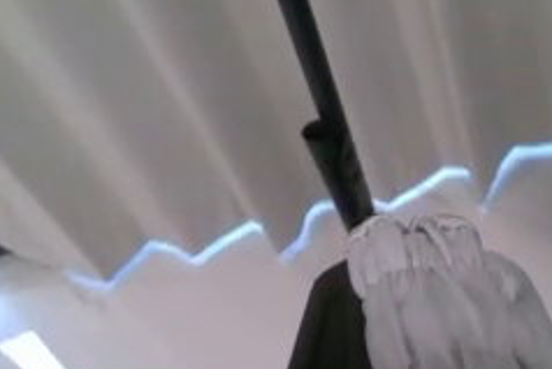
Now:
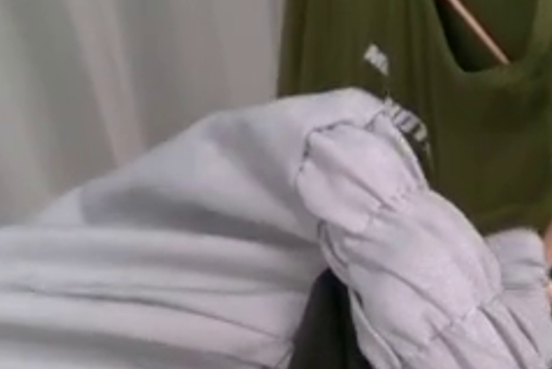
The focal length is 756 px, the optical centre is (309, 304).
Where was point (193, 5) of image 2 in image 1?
out of view
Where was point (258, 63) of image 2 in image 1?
out of view
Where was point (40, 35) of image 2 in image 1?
out of view
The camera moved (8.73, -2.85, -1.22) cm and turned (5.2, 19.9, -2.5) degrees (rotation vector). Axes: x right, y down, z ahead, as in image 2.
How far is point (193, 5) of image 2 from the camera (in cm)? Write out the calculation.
Match in image 1: out of view, so can't triangulate
Estimated depth: about 115.9 cm
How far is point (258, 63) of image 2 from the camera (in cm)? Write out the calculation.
Match in image 1: out of view, so can't triangulate
Estimated depth: about 125.6 cm
